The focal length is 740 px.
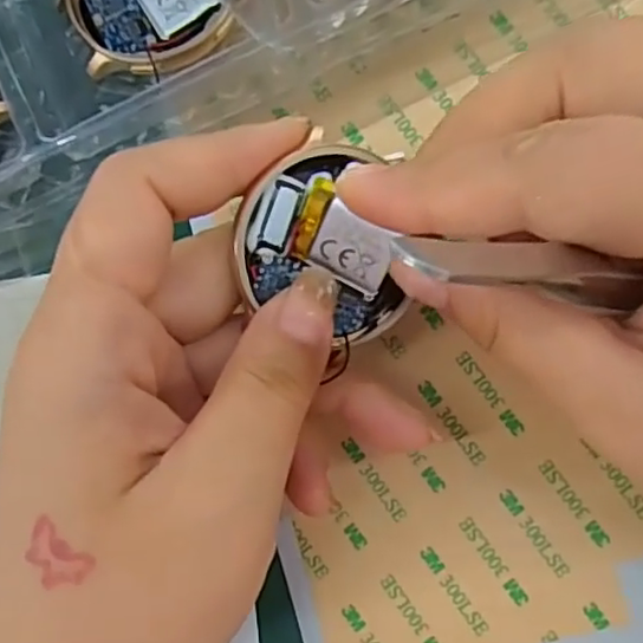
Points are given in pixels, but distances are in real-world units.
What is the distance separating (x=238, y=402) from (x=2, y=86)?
11.3 centimetres

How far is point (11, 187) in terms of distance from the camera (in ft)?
0.61

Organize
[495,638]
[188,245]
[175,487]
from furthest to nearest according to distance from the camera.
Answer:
[495,638], [188,245], [175,487]

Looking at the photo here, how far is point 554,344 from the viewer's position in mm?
143

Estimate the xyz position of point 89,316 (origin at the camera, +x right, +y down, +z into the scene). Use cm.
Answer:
(-4.4, -0.1, 13.7)

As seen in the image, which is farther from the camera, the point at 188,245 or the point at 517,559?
the point at 517,559

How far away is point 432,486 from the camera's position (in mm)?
199

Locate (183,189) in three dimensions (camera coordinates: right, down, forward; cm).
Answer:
(-2.8, -2.6, 15.1)

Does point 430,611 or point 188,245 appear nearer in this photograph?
point 188,245

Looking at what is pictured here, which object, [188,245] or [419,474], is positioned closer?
[188,245]

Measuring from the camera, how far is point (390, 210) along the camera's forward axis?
0.482 ft

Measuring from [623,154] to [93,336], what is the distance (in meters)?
0.10

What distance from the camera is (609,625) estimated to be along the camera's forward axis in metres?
0.19

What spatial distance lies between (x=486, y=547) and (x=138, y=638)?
10.3cm

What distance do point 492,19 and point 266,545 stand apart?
0.16 metres

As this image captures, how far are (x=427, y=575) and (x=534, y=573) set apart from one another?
2.8cm

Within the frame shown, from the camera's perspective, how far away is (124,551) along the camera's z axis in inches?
5.03

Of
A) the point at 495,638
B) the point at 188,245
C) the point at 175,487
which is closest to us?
the point at 175,487

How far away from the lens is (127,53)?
0.19m

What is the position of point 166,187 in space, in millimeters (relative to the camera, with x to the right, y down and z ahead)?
(-31, -26, 149)

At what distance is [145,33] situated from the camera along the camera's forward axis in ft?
0.63

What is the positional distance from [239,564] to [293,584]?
67 millimetres

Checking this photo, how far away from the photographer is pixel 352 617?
0.630 ft
